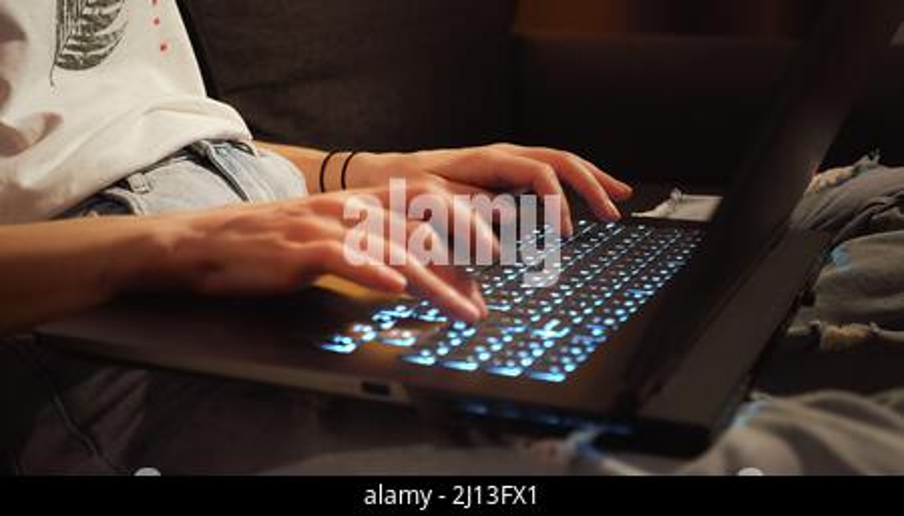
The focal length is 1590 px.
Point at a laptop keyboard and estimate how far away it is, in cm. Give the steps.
Position in the image: (539, 306)
Edge pixels: (326, 350), (700, 237)
Size in the image = √((700 − 326)² + (350 − 237)²) = 391 px
Physical size ≈ 27.0 cm
Distance from the camera = focal length × physical size / size in the image = 1590 × 27.0 / 391 = 109.8 cm
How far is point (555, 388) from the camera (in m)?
0.967
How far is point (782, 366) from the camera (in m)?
1.144
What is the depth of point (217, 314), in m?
1.060
